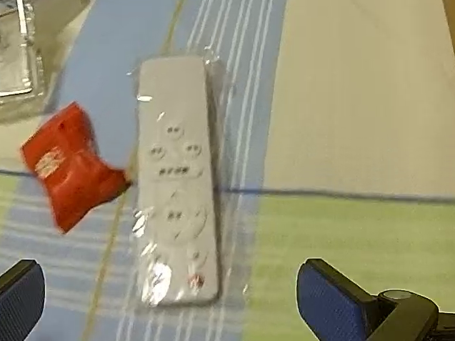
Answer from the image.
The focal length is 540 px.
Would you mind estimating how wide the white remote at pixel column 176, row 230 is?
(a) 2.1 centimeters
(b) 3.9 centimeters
(b) 3.9 centimeters
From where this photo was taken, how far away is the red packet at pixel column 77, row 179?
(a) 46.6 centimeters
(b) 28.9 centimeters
(b) 28.9 centimeters
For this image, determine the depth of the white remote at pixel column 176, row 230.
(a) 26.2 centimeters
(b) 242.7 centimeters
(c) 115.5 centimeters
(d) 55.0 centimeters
(a) 26.2 centimeters
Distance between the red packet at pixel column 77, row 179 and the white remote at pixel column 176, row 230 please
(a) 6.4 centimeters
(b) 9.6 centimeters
(a) 6.4 centimeters
